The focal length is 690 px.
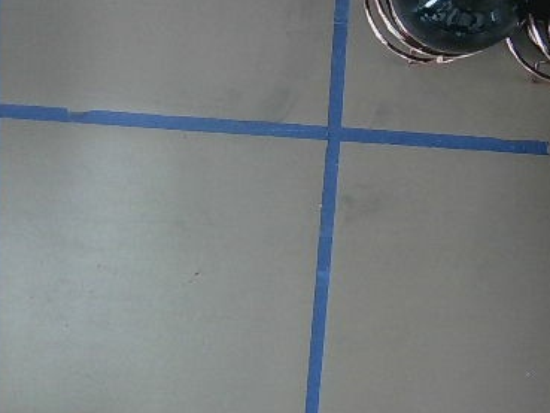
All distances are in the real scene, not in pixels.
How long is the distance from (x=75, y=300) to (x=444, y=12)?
1.135 ft

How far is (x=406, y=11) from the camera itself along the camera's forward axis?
332 mm

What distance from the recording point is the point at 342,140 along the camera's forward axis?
1.606ft

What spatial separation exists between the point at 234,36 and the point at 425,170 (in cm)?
16.5

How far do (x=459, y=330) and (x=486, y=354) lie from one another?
0.028 m

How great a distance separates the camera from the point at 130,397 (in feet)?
1.745

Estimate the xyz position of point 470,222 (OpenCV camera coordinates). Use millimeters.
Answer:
(142, 12, 491)

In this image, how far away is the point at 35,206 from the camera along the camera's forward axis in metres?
0.514

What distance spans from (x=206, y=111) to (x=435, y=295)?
0.702 ft

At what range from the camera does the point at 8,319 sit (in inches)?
20.84

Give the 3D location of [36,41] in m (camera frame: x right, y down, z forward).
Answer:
(-0.166, -0.116, 0.495)

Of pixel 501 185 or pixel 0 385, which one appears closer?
pixel 501 185

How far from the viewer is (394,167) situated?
48.9 centimetres

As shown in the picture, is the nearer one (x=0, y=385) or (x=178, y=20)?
(x=178, y=20)

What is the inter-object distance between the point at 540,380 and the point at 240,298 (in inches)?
9.17

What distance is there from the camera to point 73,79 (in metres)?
0.498

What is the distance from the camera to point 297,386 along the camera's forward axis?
52.1 cm

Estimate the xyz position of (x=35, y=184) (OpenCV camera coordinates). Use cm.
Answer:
(-17.2, -1.6, 51.2)

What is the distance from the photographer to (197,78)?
0.491 m

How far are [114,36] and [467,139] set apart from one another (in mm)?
259

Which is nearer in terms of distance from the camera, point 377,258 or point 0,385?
point 377,258
